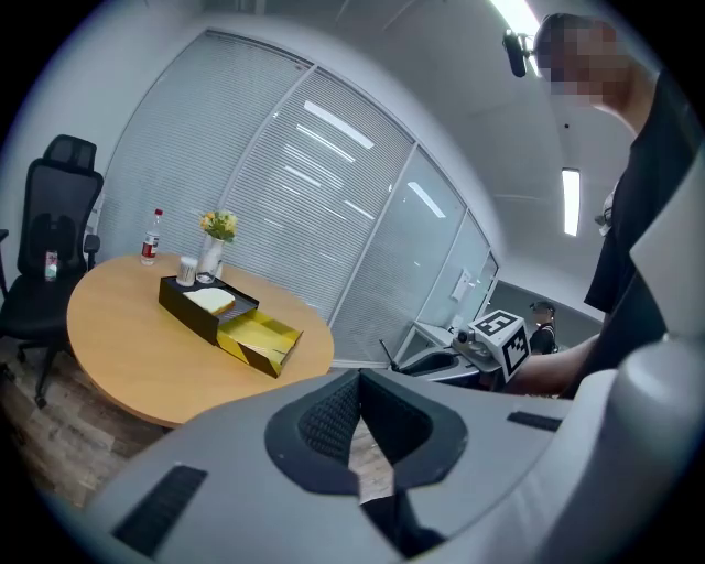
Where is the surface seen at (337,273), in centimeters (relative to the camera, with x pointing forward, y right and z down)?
(135.4, -13.3, -7.2)

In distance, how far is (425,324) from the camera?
2.073 m

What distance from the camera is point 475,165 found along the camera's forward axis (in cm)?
175.5

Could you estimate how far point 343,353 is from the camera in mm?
1655

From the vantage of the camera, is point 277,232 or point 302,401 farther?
point 277,232

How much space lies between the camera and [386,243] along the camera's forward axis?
4.802 feet

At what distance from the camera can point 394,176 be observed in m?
1.298

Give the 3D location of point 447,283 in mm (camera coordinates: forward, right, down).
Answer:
(2086, 1275, 15)

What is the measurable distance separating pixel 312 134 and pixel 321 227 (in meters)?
0.690

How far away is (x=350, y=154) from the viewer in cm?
109.0

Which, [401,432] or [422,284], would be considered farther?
[422,284]

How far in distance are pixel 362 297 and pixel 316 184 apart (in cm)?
102.5

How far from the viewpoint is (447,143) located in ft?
4.763

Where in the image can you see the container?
(237, 322)

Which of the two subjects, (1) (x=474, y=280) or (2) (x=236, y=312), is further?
(1) (x=474, y=280)

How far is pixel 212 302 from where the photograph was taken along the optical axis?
368 mm

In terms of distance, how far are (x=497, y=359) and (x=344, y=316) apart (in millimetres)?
1396

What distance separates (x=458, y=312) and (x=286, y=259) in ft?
8.941
